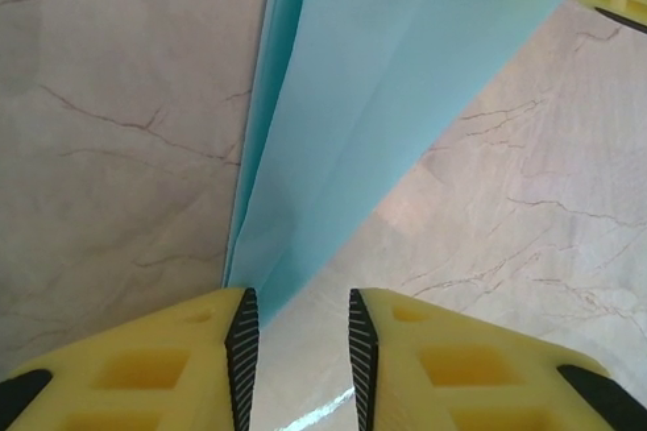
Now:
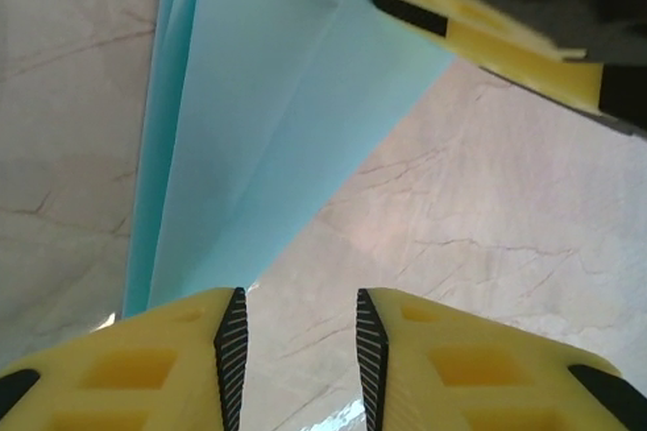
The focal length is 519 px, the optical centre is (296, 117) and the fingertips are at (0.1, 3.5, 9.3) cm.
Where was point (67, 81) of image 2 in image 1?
out of view
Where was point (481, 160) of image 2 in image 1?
[574, 117]
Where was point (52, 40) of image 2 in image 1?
out of view
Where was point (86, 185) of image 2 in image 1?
[198, 102]
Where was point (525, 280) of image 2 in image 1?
[603, 250]
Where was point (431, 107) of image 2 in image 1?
[534, 54]
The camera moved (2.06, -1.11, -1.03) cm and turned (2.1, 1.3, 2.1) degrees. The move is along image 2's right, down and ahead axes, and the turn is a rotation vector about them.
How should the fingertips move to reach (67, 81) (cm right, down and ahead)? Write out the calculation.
Same point in image 1: out of view, so can't triangulate
Estimated depth ≈ 9.0 cm
Right of the camera = (x - centre x) · depth / focal length = (67 - 296) · 9.0 / 519 = -4.0 cm
Down from the camera = (y - centre y) · depth / focal length = (81 - 117) · 9.0 / 519 = -0.6 cm
Offset = (right, down, depth) - fingertips = (-4.0, -0.6, 9.0) - (0.1, 3.5, 9.3) = (-4.1, -4.1, -0.3) cm
Between the fingers? no
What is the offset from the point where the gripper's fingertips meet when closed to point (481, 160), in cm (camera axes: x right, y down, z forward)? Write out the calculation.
Same point in image 1: (574, 117)
Lens distortion: small
With the camera's turn undone = (574, 117) rotated by (-2.1, -1.3, -2.1) degrees = (559, 126)
Disparity in x = 559 - 481 = 78 px
Pixels from centre = 559 - 296 = 263 px
Depth = (focal length · move right - pixels from centre · move ahead) / disparity = (519 · 2.06 - 263 · (-1.03)) / 78 = (1069.14 - (-270.89)) / 78 = 1340.03 / 78 = 17.2 cm
Right of the camera = (x - centre x) · depth / focal length = (481 - 296) · 17.2 / 519 = 6.1 cm
Down from the camera = (y - centre y) · depth / focal length = (160 - 117) · 17.2 / 519 = 1.4 cm
Offset = (right, down, depth) - fingertips = (6.1, 1.4, 17.2) - (0.1, 3.5, 9.3) = (6.0, -2.1, 7.9) cm
Between the fingers? no
